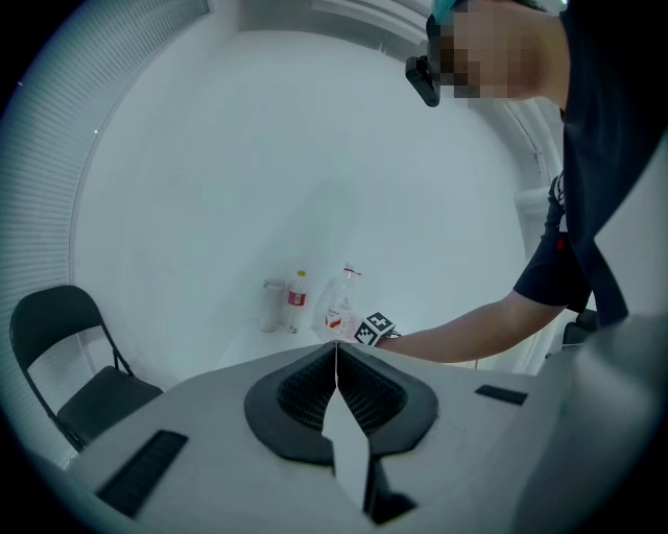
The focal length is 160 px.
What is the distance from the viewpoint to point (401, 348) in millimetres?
304

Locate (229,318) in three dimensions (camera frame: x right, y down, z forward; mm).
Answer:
(-417, 207, 535)

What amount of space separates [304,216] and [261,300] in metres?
0.35

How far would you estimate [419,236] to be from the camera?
700 millimetres

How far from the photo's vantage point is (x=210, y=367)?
0.49 metres

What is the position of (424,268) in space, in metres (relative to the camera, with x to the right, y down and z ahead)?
(0.444, 0.012, 0.724)

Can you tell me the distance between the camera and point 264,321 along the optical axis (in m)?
0.53

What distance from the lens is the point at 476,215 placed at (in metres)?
0.80

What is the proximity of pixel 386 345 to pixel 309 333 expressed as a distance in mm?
361

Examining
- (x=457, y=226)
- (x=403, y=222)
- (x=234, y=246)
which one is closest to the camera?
(x=234, y=246)

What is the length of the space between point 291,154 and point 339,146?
0.21 metres

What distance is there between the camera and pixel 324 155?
0.57 meters

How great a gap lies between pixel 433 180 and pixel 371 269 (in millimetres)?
598

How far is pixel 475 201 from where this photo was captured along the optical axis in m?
0.79

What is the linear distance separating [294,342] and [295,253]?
0.32 m

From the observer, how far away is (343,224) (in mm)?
614

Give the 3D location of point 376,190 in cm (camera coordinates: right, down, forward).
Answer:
(17.8, -32.9, 63.1)

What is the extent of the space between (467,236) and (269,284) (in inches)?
42.89

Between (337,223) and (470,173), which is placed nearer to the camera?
(337,223)

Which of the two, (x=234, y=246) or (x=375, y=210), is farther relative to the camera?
(x=375, y=210)

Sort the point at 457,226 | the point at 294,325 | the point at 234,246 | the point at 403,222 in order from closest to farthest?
the point at 234,246
the point at 294,325
the point at 403,222
the point at 457,226

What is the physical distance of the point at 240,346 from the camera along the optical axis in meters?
0.41

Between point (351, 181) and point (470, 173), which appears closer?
point (351, 181)
